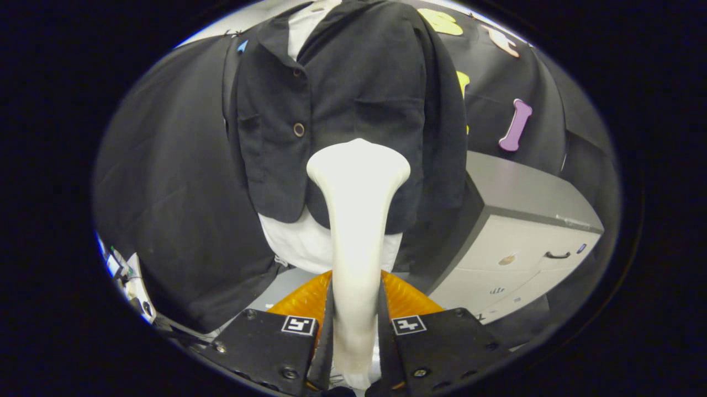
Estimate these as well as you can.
Determine whether pixel [287, 245] or the black button-front jacket at pixel [353, 105] is closer to the camera.
Answer: the black button-front jacket at pixel [353, 105]
between pixel [350, 111] and the white garment steamer at pixel [358, 220] which is further from camera
Answer: pixel [350, 111]
What's the camera-distance offset of the white undershirt at pixel [301, 245] beyond pixel [499, 181]?
Answer: around 10.4 centimetres
Please tell me the depth of pixel [309, 235] as seen from the camera.
Answer: around 32.8 centimetres
Which is nearer to us in this shot, pixel [358, 216] or pixel [285, 175]?
Answer: pixel [358, 216]
